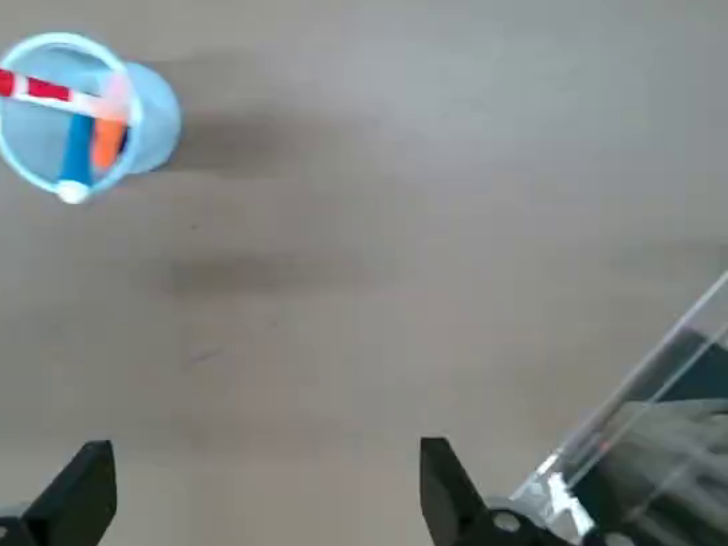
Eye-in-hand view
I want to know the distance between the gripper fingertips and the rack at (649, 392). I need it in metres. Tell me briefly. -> Roughly 0.376 m.
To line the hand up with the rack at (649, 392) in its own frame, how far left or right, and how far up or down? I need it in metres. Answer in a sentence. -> Shift 0.280 m to the right and 0.077 m down.
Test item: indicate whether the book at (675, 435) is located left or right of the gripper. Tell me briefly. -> Right, judging by the image.
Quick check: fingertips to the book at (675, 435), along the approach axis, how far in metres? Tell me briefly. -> 0.207 m or so.
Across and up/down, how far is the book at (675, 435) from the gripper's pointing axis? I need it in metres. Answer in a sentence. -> In the gripper's own frame, pointing the fingers straight at the book at (675, 435) calls for a shift of 0.278 m to the right and 0.097 m down.
